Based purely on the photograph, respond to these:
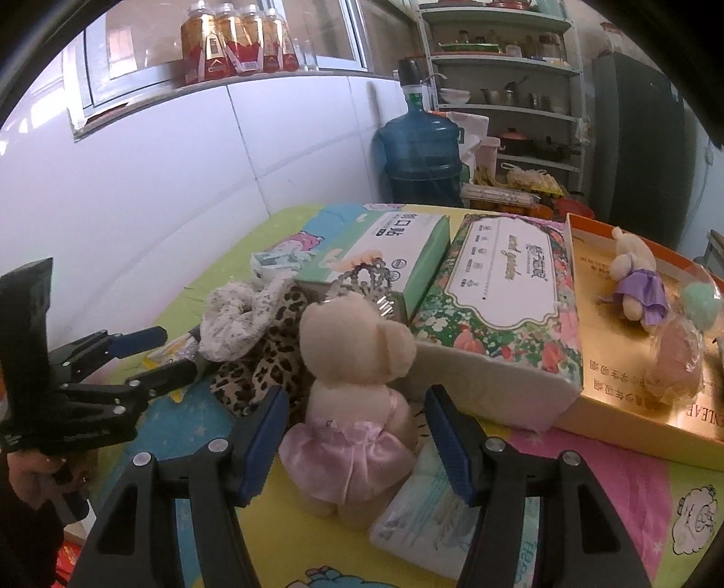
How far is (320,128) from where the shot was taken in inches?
21.19

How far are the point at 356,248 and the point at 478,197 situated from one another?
2.769ft

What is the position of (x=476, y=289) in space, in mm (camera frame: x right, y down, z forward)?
(57, -13, 124)

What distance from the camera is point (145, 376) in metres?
0.134

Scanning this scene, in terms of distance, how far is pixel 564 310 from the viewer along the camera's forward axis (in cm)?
10.5

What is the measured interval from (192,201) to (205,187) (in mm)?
32

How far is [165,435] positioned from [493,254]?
0.845ft

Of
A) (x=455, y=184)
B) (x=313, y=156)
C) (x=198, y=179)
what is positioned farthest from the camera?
(x=455, y=184)

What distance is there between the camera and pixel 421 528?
8.1 centimetres

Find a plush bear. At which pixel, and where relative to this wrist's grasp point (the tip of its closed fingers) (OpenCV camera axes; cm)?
(357, 385), offset (-0.1, -0.9, -2.2)

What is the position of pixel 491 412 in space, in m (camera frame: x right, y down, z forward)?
(0.067, 0.048, 0.122)

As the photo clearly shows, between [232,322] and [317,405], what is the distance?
0.089 metres

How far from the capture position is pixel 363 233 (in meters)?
0.170

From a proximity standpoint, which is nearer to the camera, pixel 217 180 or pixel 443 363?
pixel 443 363

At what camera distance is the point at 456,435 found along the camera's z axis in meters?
0.080

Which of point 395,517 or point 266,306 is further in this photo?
point 266,306

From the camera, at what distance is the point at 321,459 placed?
0.342 ft

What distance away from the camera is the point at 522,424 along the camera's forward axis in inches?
4.59
